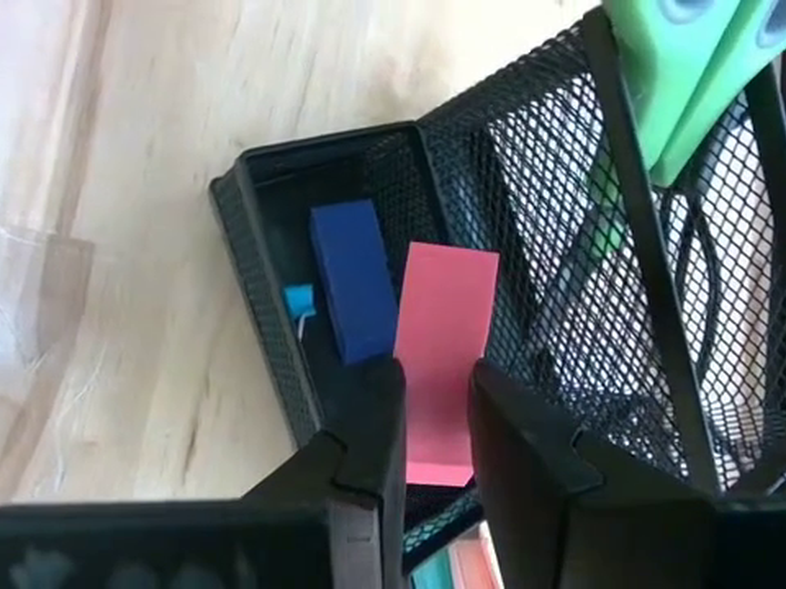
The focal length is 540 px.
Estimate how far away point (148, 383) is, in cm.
14.5
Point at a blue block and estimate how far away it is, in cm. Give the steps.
Location: (351, 280)
Opposite edges: (324, 287), (391, 272)
Apparent size = sqrt((391 - 324)**2 + (287 - 272)**2) = 69 px
Real size ~ 2.2 cm
Depth = focal length * real size / apparent size = 540 * 2.2 / 69 = 17.2 cm
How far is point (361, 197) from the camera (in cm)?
17.3
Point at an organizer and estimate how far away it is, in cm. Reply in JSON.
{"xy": [645, 311], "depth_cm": 10.9}
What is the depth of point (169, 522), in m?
0.035
